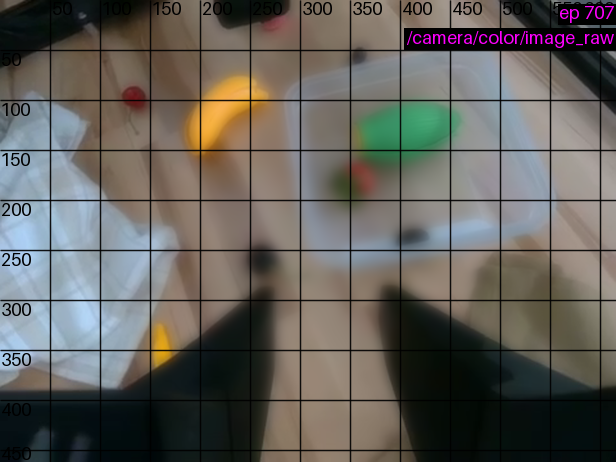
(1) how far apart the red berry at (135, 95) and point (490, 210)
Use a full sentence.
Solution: The red berry at (135, 95) and point (490, 210) sit about 36.9 centimetres from each other.
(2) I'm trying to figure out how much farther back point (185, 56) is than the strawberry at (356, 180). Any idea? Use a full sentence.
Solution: Relative to the strawberry at (356, 180), point (185, 56) is further back by 12.6 centimetres.
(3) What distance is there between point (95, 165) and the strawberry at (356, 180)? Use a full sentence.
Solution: The Euclidean distance from point (95, 165) to the strawberry at (356, 180) measures 27.7 centimetres.
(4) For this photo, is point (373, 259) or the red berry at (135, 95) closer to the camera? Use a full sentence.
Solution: In the depth comparison of point (373, 259) and the red berry at (135, 95), the closer one is point (373, 259).
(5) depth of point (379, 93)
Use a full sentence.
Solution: From where the picture was taken, point (379, 93) is about 41.2 centimetres away.
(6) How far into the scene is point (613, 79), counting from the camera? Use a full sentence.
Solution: Judging by eye, point (613, 79) is 36.8 centimetres from the camera.
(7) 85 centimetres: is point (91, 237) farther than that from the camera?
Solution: no
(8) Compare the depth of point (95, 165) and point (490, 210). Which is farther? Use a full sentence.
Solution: Between point (95, 165) and point (490, 210), the greater distance from the camera belongs to point (95, 165).
